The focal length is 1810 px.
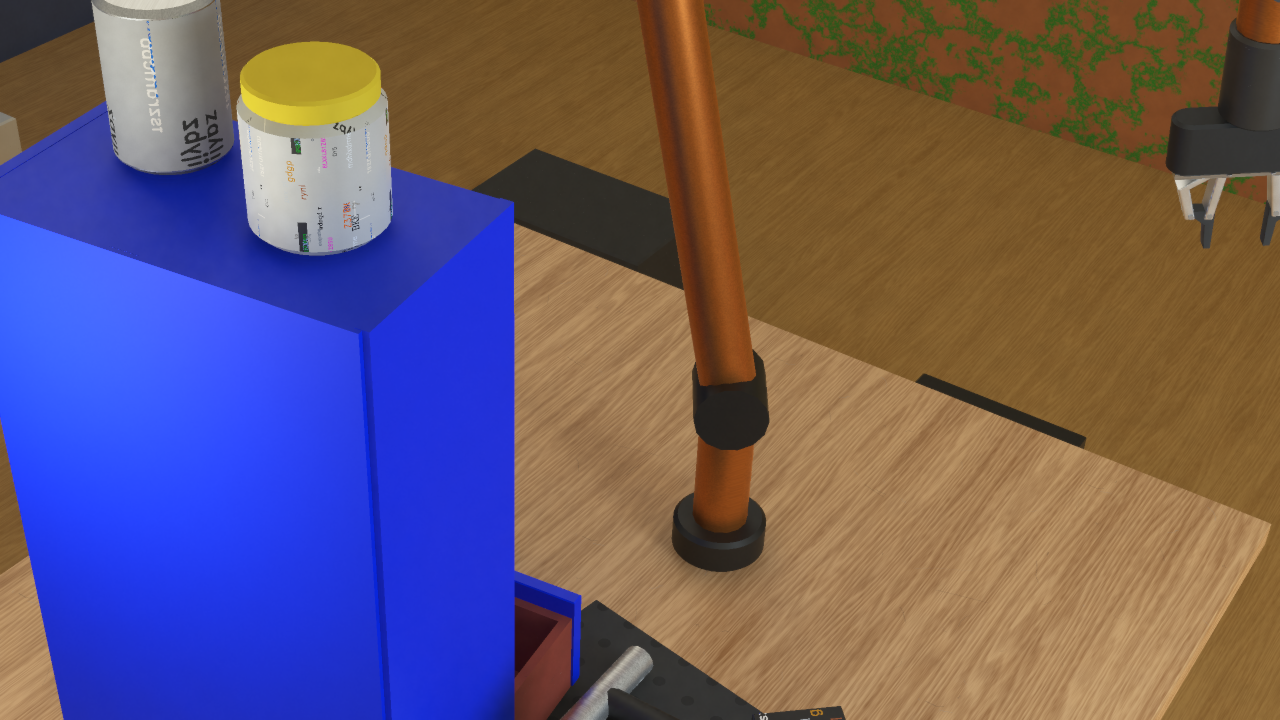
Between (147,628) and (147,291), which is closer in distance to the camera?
(147,291)

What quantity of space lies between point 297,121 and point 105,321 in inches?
7.43

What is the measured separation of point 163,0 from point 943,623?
0.894 metres

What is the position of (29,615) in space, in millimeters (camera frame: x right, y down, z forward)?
(-530, 222, 1574)

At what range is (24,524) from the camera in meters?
1.231

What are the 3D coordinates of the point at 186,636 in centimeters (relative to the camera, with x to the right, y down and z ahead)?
(-30.3, 18.5, 121.4)

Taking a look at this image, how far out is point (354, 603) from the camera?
3.649ft

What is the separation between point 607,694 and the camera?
149.0cm

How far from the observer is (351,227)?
103.9 centimetres

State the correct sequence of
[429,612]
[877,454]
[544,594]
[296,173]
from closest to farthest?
[296,173], [429,612], [544,594], [877,454]

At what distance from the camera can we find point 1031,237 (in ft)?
13.048

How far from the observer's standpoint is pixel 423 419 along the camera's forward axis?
1079 mm

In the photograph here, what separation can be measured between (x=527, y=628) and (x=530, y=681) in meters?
0.072

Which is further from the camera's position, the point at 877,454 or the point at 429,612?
the point at 877,454

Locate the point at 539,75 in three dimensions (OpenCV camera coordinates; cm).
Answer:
(-25.0, -70.8, 451.3)

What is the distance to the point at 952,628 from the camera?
1.606 metres

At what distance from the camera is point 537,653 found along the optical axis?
1.437 metres

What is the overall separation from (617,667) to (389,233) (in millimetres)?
567

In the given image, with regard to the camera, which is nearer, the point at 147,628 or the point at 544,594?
the point at 147,628

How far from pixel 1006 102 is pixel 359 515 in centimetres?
355.9

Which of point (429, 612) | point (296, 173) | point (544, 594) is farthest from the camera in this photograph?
point (544, 594)

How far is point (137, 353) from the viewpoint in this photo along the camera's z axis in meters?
1.081

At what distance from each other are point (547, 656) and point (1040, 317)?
2469mm
